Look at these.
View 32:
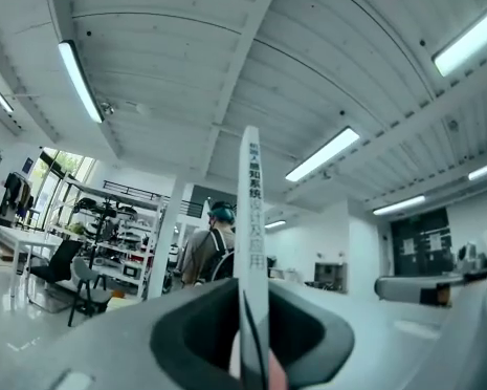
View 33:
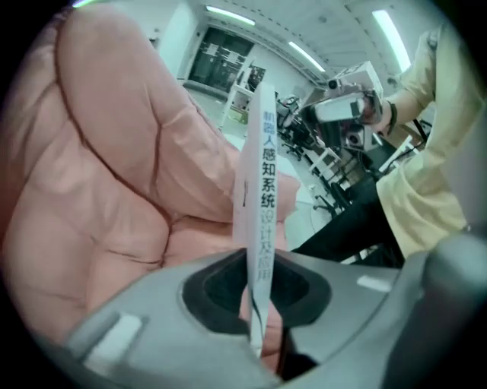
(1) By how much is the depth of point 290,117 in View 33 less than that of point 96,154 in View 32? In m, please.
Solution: 0.43 metres.
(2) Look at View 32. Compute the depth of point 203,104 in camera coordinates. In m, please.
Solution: 1.74 metres.
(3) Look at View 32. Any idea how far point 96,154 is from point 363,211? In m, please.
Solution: 6.27 metres.
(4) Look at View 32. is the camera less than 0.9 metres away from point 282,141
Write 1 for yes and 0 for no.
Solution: 0
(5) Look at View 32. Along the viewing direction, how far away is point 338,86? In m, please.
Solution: 1.29 metres.
